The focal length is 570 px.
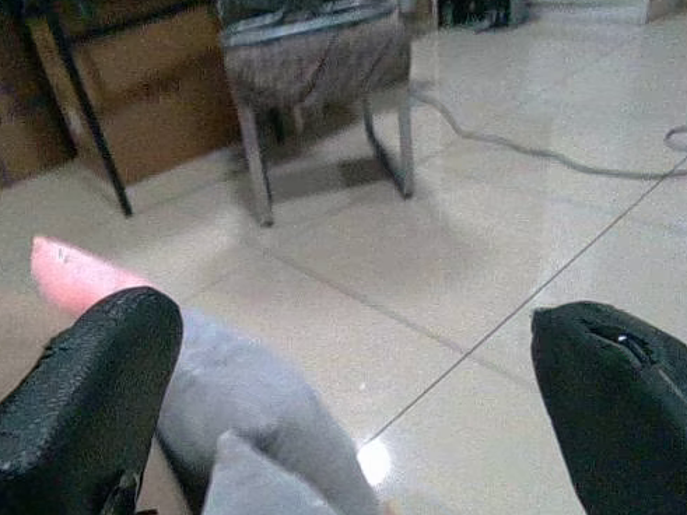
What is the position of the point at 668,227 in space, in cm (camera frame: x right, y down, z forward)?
(65.4, -5.9, 120.4)

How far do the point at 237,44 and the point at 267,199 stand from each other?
0.354 metres

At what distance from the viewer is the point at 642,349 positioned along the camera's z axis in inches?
3.05

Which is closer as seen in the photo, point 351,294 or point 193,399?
point 193,399

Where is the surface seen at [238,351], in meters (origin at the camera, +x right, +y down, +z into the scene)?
(-0.096, 0.086, 0.513)

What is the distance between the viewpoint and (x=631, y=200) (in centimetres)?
130.5

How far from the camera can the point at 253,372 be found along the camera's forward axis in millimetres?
486

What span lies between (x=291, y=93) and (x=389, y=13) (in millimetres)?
281

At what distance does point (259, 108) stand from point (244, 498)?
1.038 m

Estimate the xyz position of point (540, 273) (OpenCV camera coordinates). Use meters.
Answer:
(0.378, 0.032, 1.132)

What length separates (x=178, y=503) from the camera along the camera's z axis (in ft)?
1.372

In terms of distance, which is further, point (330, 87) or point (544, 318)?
point (330, 87)

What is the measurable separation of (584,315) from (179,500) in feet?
1.344

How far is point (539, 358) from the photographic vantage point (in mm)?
103

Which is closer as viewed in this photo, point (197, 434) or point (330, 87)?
point (197, 434)

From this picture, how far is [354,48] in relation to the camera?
4.029 feet

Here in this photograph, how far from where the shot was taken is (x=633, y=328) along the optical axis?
0.082 metres

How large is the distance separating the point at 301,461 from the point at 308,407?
5.4 centimetres

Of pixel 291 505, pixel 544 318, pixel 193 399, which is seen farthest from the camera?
pixel 193 399

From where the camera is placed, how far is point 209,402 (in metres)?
0.444

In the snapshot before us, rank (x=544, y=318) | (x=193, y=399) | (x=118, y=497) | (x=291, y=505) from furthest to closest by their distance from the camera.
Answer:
(x=193, y=399), (x=291, y=505), (x=544, y=318), (x=118, y=497)

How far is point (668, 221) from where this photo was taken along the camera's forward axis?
1223 mm

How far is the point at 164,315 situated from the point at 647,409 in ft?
0.241
